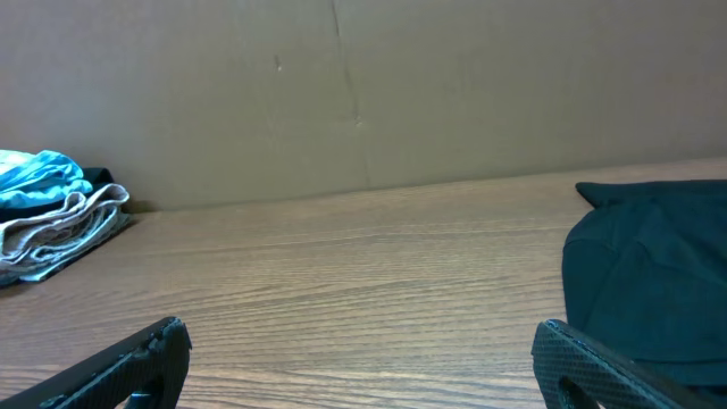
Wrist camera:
The distance from the camera to the dark rumpled mound at pixel (648, 297) comes out to 30.9 centimeters.
The camera is separated from the surface at (40, 309) by 49.2 centimeters.
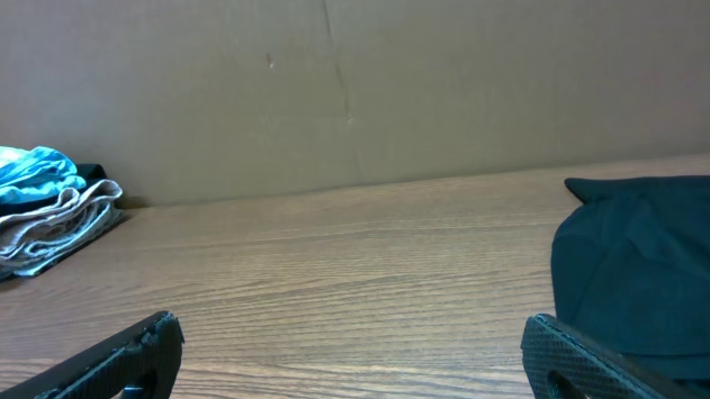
The distance from the camera to the surface at (508, 250) comes out to 41.3 centimeters.
The camera is separated from the surface at (611, 69) by 50.1 centimeters.
